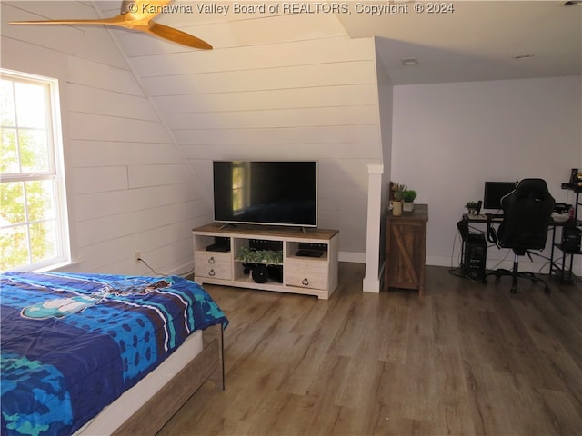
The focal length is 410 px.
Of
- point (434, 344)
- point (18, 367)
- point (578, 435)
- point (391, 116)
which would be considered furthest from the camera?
point (391, 116)

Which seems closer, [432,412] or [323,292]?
[432,412]

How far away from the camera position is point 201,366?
224 centimetres

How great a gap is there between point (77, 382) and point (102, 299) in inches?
25.6

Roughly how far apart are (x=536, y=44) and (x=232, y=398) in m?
3.33

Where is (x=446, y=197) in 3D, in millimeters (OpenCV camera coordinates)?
(1887, -248, 4977)

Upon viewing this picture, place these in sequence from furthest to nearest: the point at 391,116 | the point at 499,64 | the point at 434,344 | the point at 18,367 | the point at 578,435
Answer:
the point at 391,116
the point at 499,64
the point at 434,344
the point at 578,435
the point at 18,367

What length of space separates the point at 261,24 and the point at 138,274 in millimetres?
2468

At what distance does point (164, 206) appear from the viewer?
13.9 ft

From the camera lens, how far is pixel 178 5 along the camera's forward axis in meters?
2.87

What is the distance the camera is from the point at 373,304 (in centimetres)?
379

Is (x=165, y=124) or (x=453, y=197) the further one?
(x=453, y=197)

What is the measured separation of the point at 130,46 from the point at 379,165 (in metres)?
2.43

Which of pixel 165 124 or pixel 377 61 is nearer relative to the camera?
pixel 377 61

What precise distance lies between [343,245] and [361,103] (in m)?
2.17

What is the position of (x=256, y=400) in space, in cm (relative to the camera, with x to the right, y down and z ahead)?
(-19, 104, 234)

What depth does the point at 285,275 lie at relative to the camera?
4.06 m

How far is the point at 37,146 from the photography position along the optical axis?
9.62ft

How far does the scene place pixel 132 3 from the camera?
1.66 meters

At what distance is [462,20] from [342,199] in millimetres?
2344

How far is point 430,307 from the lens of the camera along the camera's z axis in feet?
12.3

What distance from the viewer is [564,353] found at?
286 cm

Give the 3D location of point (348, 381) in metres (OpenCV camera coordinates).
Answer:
(0.36, 1.01, 2.54)
